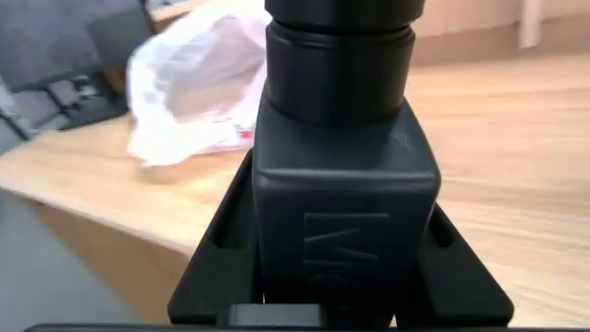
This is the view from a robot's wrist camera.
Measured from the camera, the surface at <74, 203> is 493 millimeters away.
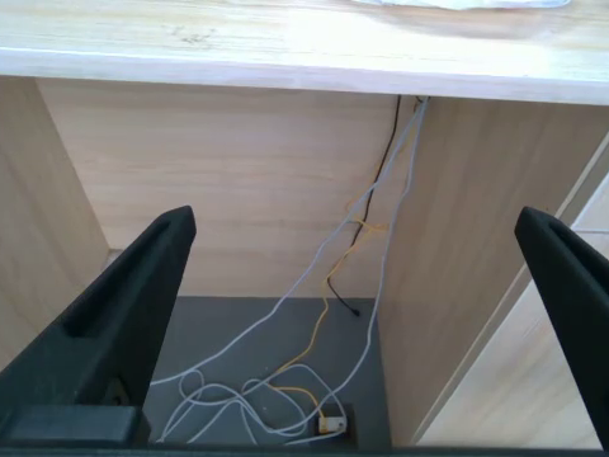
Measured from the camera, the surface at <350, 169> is 903 millimeters away.
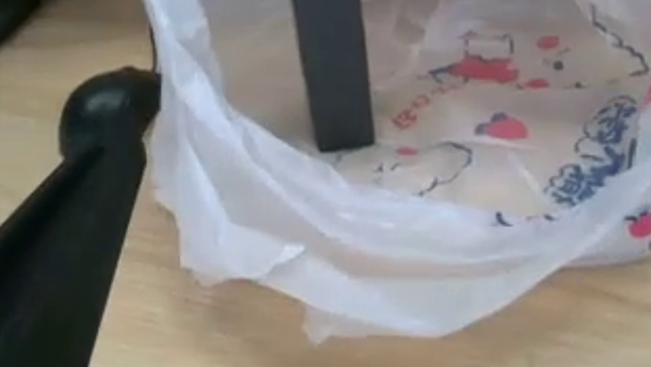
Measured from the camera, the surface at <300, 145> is 381 millimeters away.
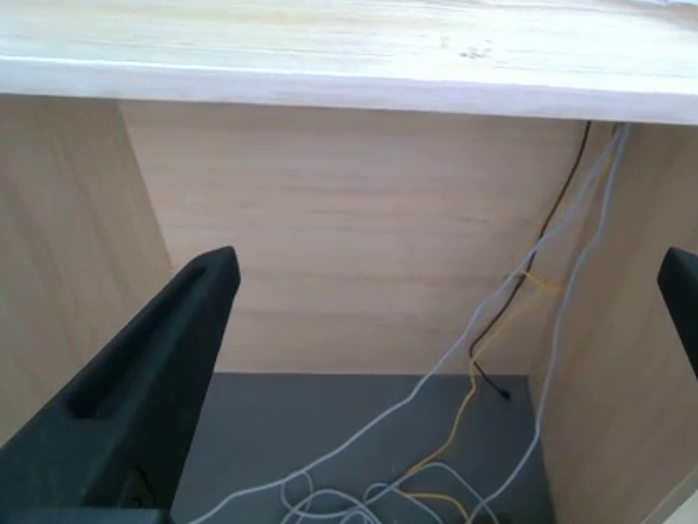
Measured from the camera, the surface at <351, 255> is 977 millimeters away.
